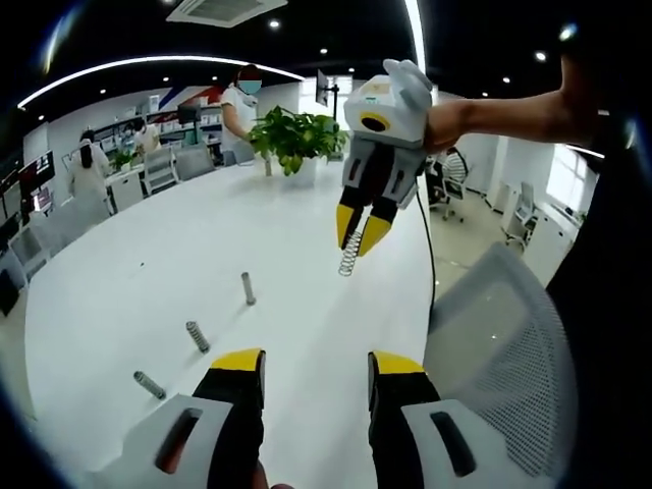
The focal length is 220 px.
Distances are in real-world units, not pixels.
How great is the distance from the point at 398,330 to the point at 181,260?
448mm

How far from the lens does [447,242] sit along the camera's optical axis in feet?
7.04

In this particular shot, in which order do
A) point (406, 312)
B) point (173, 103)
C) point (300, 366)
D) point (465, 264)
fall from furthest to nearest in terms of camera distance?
point (173, 103)
point (465, 264)
point (406, 312)
point (300, 366)

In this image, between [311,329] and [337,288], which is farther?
[337,288]

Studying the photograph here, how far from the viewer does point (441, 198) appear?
274.4 centimetres

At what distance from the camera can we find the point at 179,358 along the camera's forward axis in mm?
224

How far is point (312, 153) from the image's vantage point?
2.468 ft

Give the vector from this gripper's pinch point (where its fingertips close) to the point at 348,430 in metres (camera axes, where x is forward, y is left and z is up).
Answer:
(0.058, -0.026, -0.132)

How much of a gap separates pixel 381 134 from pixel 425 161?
53mm

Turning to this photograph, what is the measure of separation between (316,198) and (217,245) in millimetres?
392

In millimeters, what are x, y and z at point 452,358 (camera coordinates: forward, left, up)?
(242, -190, -149)

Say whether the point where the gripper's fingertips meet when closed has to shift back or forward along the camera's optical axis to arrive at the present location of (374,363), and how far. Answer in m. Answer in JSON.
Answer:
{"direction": "back", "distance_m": 0.024}

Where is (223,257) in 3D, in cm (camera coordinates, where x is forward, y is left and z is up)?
(42.2, 20.6, -0.6)

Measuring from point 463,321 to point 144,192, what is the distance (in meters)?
3.21

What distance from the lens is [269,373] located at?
0.23m

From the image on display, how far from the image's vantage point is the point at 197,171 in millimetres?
2066

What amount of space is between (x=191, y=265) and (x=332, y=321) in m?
0.31

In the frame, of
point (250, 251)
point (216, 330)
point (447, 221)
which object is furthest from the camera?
point (447, 221)

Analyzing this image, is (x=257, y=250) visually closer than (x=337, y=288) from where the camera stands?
No

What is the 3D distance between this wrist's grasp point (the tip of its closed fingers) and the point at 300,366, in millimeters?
153

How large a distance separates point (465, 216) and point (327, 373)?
3.61 m

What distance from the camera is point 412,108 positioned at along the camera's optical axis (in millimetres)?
141

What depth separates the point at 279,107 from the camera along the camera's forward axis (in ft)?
2.35

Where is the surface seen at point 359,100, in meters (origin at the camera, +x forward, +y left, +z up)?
(0.147, -0.032, 0.131)

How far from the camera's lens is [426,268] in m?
0.42

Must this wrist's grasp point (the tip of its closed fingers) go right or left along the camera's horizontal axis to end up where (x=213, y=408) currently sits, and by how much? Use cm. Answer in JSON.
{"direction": "left", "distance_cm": 4.1}

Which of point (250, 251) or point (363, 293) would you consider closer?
point (363, 293)
